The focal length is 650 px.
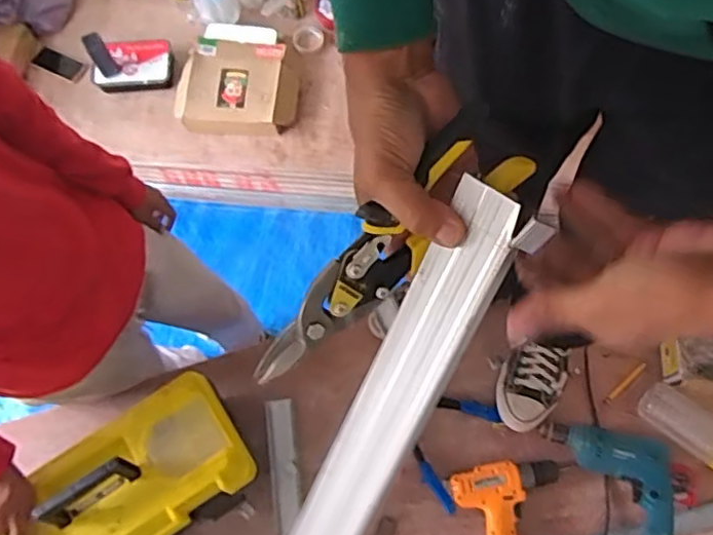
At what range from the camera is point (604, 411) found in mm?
1136

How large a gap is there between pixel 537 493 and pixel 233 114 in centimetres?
137.3

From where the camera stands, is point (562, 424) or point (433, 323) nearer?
point (433, 323)

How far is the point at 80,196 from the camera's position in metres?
1.064

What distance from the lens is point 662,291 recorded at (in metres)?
0.330

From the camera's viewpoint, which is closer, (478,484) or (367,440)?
(367,440)

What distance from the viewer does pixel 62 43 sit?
2.282 m

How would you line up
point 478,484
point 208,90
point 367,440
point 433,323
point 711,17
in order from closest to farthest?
point 711,17 < point 433,323 < point 367,440 < point 478,484 < point 208,90

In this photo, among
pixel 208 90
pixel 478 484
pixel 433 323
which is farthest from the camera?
pixel 208 90

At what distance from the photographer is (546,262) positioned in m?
0.449

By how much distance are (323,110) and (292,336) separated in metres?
1.619

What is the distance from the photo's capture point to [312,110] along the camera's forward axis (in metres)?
2.003

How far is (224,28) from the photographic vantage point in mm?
2077

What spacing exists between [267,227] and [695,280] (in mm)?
1909

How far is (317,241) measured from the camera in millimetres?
2124

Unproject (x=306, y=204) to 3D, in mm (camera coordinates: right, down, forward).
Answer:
(-151, -206, 2182)

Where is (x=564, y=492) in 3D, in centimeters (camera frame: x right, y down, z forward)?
(36.6, 39.2, 108.9)

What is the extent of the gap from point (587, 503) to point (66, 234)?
3.108 ft

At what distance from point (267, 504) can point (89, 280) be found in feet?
1.547

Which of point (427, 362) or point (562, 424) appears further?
point (562, 424)

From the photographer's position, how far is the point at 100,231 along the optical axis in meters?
1.096

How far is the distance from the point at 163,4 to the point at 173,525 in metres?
1.747

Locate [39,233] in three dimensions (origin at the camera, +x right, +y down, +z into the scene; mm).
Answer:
(-437, -47, 975)
